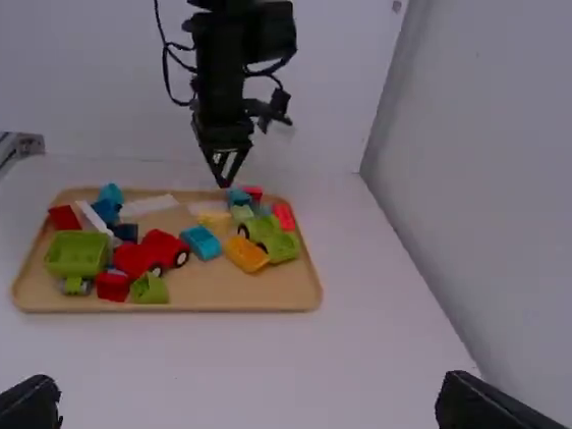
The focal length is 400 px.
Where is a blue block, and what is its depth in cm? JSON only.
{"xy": [207, 247], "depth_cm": 55.2}
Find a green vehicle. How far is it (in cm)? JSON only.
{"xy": [281, 245], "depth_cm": 56.7}
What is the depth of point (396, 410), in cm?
40.8
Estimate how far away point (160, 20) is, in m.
0.641
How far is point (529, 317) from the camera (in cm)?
43.0
